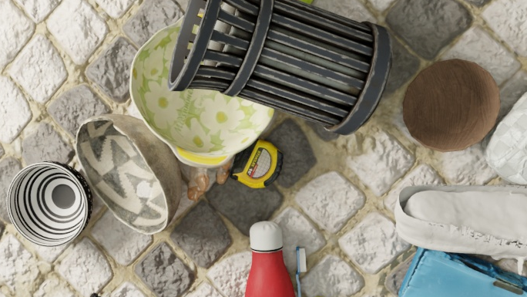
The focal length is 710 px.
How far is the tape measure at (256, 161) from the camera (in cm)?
94.9
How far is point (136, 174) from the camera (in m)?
0.906
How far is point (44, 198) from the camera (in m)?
0.972
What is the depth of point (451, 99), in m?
0.860
